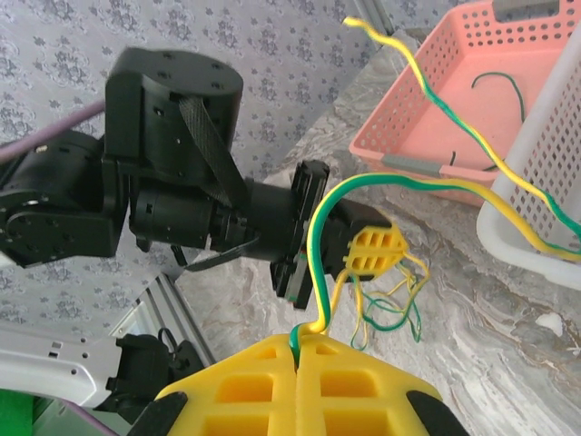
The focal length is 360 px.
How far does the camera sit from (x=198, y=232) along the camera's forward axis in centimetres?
22.4

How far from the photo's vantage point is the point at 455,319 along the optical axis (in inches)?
14.46

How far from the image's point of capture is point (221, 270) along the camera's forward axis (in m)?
0.631

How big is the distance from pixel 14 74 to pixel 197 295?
43.4cm

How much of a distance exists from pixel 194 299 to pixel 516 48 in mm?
646

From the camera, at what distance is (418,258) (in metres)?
0.428

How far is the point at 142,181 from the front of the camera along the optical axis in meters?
0.215

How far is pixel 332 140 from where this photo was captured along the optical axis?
0.664 metres

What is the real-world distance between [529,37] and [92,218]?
0.591 metres

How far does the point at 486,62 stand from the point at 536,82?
0.100 meters

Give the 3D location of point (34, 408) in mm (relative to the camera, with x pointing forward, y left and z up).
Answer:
(708, 518, -383)

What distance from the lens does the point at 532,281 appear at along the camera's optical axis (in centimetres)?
34.6

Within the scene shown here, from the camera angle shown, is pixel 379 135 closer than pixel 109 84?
No

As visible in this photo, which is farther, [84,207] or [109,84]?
[84,207]

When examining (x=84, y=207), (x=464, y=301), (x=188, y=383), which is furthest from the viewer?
(x=464, y=301)

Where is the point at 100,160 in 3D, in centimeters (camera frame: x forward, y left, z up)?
(22.7, 12.3, 3.7)

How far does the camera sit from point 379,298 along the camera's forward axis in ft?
1.408

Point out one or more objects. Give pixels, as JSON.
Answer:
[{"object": "yellow-green wire", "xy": [311, 244]}]
